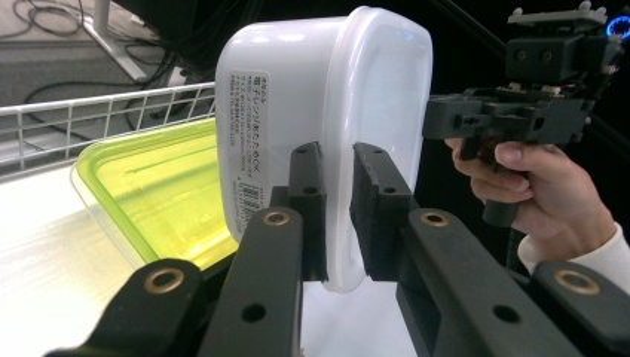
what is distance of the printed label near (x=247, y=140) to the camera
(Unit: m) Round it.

0.16 metres

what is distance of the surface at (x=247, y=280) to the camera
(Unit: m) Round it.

0.06 metres

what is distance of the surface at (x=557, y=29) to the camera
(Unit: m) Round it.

0.24 metres

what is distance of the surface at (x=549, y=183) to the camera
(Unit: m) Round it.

0.24 metres

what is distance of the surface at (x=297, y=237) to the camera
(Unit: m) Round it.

0.07 metres

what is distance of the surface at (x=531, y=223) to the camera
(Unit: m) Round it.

0.28 metres

